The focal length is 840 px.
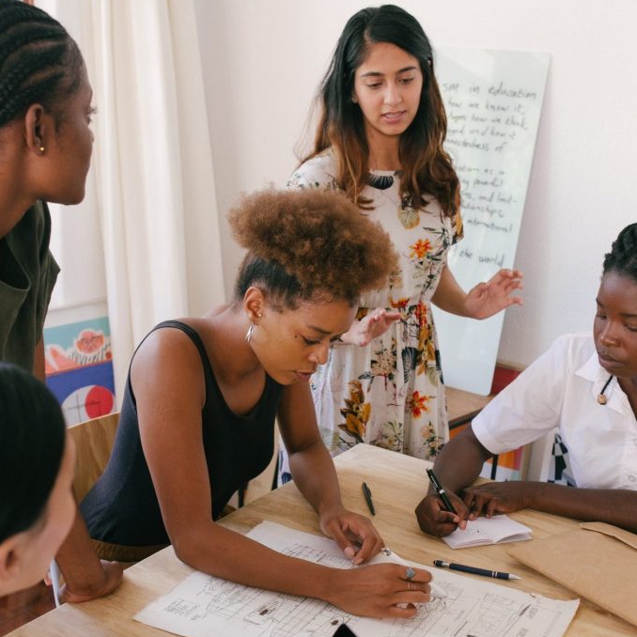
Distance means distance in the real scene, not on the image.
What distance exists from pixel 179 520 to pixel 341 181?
3.48ft

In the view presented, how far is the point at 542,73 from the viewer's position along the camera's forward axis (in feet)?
8.62

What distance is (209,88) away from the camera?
3.49 metres

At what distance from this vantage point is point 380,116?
213cm

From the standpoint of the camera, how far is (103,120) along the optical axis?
9.73 ft

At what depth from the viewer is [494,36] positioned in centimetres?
272

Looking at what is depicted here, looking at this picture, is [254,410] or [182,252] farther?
[182,252]

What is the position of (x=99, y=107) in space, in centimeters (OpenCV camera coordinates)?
(-77, -74, 296)

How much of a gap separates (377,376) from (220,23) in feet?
6.24

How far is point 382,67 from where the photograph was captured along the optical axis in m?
2.10

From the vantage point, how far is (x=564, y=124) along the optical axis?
2.63 meters

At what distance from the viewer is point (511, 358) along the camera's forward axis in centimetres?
287

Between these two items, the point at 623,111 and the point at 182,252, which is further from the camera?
the point at 182,252

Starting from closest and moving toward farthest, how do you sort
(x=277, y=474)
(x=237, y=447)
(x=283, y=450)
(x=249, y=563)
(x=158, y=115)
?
(x=249, y=563) → (x=237, y=447) → (x=283, y=450) → (x=277, y=474) → (x=158, y=115)

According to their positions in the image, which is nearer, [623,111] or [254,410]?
[254,410]

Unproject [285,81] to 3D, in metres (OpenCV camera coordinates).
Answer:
(-0.13, -0.93, 3.28)

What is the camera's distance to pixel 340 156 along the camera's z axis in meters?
2.13

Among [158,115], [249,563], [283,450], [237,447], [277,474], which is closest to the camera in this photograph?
[249,563]

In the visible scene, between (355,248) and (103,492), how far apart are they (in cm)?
67

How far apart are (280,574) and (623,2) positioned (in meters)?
2.03

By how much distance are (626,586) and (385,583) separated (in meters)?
0.38

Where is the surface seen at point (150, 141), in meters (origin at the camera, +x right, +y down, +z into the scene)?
(-0.61, -0.65, 3.07)

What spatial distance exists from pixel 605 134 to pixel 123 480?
5.97ft
